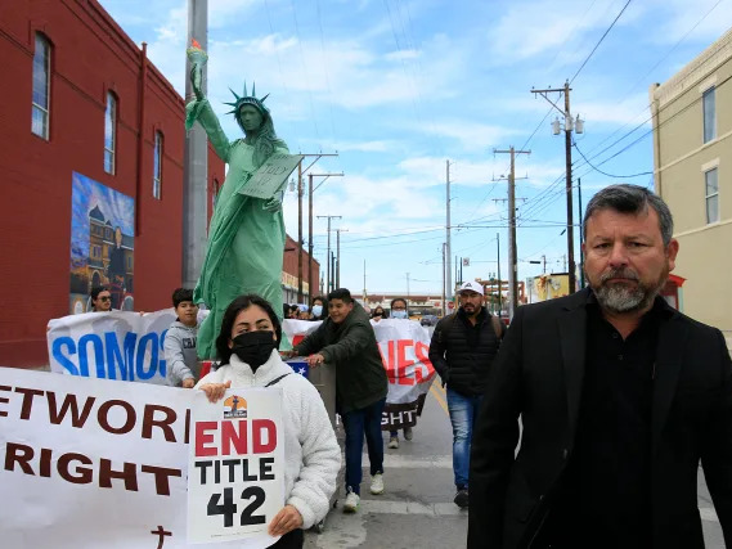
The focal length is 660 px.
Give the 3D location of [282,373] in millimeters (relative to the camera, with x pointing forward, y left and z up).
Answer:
(2767, 354, -419)

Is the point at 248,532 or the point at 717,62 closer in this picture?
the point at 248,532

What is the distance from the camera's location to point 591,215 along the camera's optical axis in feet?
6.88

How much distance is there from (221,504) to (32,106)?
44.8ft

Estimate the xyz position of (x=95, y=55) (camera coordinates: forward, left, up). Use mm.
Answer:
(16291, 6781, 5488)

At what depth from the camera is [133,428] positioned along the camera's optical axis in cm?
281

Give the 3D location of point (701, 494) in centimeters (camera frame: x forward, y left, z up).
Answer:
(599, -303, -198)

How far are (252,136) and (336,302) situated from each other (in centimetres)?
156

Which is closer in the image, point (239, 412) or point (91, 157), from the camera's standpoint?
point (239, 412)

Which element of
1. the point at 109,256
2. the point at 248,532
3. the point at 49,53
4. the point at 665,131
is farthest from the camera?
the point at 665,131

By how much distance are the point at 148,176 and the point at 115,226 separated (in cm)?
288

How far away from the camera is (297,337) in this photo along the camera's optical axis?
8.52 metres

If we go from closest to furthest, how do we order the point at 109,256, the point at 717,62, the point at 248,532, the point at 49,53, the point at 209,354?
the point at 248,532 < the point at 209,354 < the point at 49,53 < the point at 109,256 < the point at 717,62

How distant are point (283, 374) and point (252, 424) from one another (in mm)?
268

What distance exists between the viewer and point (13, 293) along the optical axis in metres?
12.9

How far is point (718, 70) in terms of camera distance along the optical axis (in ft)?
71.0

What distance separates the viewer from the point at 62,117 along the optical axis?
14.8 metres

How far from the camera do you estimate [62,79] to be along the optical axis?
14.7m

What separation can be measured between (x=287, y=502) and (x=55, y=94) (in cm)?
1455

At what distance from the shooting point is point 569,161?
28491mm

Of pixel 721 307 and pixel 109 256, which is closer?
pixel 109 256

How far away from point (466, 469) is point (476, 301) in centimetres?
148

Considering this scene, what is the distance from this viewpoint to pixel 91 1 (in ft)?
51.7
